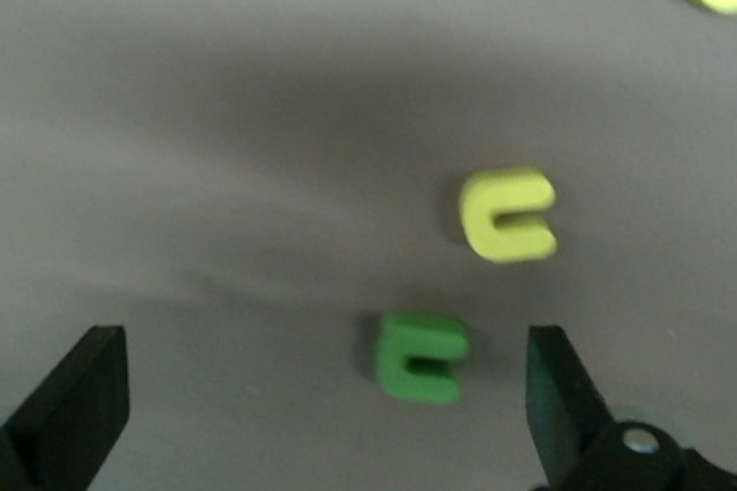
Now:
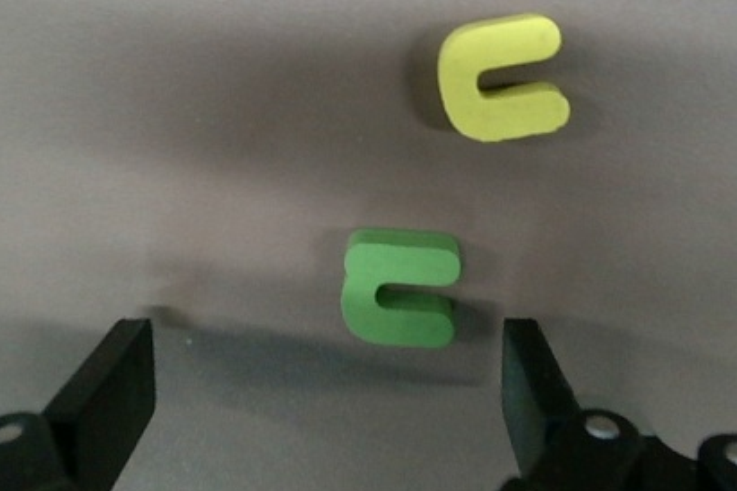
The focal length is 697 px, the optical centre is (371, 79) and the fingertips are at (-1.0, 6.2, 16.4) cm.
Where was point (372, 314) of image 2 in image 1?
[399, 377]
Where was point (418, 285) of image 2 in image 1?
[435, 358]
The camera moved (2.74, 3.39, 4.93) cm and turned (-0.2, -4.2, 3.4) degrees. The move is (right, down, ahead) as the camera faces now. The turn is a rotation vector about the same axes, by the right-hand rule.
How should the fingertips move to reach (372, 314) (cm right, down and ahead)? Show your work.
Same point in image 1: (399, 377)
Lens distortion: small
Without the rotation = (399, 377) rotated by (0.2, 4.2, -3.4) degrees = (468, 372)
Disparity in x = 468 - 372 = 96 px
Pixels from centre = 468 - 371 = 97 px
Depth = (focal length * move right - pixels from centre * move ahead) / disparity = (697 * 2.74 - 97 * 4.93) / 96 = (1909.78 - 478.21) / 96 = 1431.57 / 96 = 14.9 cm
Right of the camera = (x - centre x) * depth / focal length = (372 - 371) * 14.9 / 697 = 0.0 cm
Down from the camera = (y - centre y) * depth / focal length = (314 - 79) * 14.9 / 697 = 5.0 cm
Offset = (right, down, depth) - fingertips = (0.0, 5.0, 14.9) - (-1.0, 6.2, 16.4) = (1.0, -1.2, -1.5) cm
Between the fingers? maybe
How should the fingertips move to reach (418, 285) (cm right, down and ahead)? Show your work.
Same point in image 1: (435, 358)
Lens distortion: small
Without the rotation = (435, 358) rotated by (0.2, 4.2, -3.4) degrees = (503, 352)
Disparity in x = 503 - 418 = 85 px
Pixels from centre = 503 - 371 = 132 px
Depth = (focal length * move right - pixels from centre * move ahead) / disparity = (697 * 2.74 - 132 * 4.93) / 85 = (1909.78 - 650.76) / 85 = 1259.02 / 85 = 14.8 cm
Right of the camera = (x - centre x) * depth / focal length = (418 - 371) * 14.8 / 697 = 1.0 cm
Down from the camera = (y - centre y) * depth / focal length = (285 - 79) * 14.8 / 697 = 4.4 cm
Offset = (right, down, depth) - fingertips = (1.0, 4.4, 14.8) - (-1.0, 6.2, 16.4) = (2.0, -1.8, -1.6) cm
Between the fingers? no
